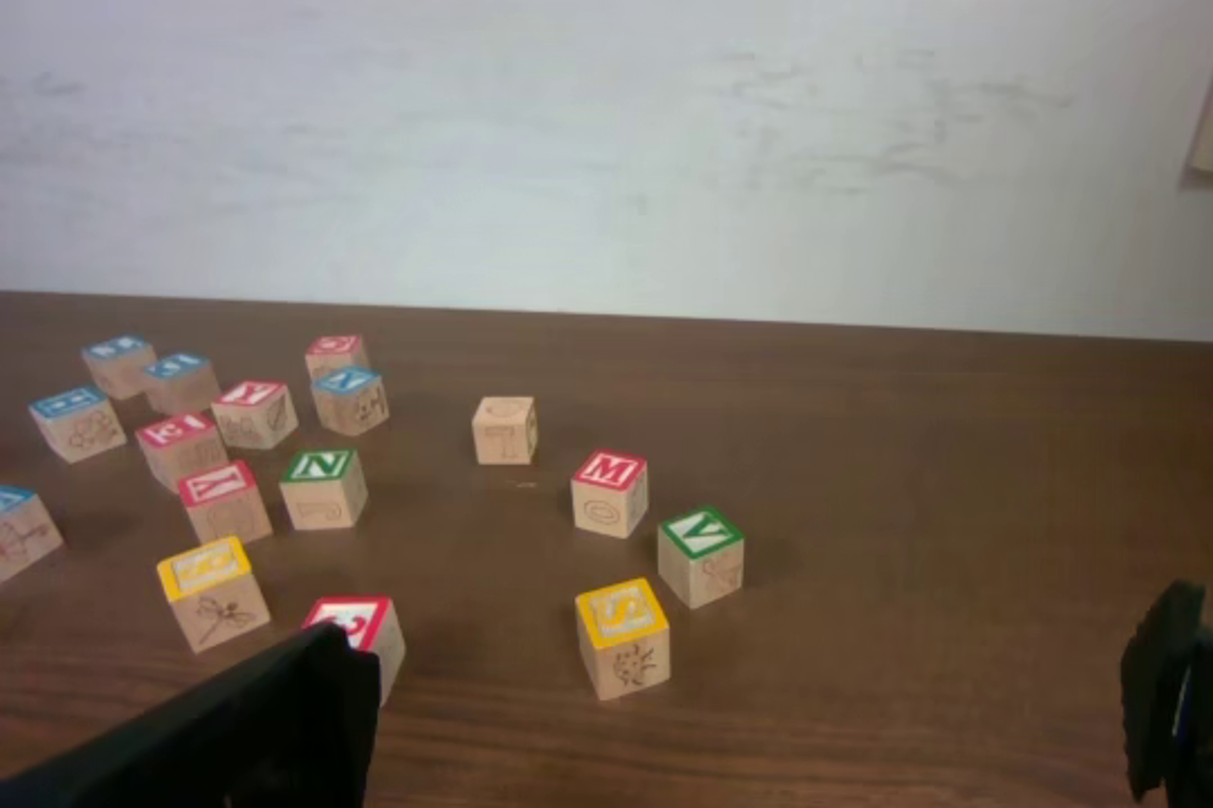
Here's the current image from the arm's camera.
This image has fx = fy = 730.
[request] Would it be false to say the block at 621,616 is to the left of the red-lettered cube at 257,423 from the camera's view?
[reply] Yes.
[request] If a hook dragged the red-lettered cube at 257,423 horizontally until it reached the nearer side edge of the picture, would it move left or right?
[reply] Left.
